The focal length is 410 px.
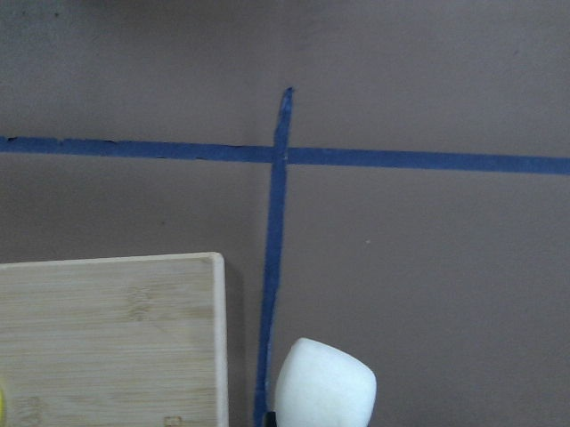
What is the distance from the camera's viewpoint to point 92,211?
9.72 inches

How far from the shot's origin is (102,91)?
252 millimetres

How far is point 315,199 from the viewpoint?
0.797ft

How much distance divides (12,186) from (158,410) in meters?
0.159

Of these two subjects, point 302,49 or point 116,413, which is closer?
point 116,413

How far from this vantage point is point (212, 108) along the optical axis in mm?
249

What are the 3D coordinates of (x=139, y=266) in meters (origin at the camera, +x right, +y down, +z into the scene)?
(-0.080, 0.028, 0.228)

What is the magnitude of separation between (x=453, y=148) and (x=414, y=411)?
0.153 metres

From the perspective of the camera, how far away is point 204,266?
8.91 inches

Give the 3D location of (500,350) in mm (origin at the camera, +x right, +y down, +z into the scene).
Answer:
(122, 76, 234)

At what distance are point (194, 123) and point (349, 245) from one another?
0.118m

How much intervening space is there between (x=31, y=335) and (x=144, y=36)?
187 mm

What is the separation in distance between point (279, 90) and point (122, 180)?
108mm

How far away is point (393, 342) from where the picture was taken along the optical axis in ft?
0.775

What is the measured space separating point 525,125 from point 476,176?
4.2 cm

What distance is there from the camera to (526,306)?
0.773 ft

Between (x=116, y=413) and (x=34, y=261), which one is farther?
(x=34, y=261)

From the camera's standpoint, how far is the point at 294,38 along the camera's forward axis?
0.251 m

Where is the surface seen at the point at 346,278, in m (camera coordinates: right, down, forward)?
(0.035, 0.036, 0.239)

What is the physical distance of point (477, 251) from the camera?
9.39 inches
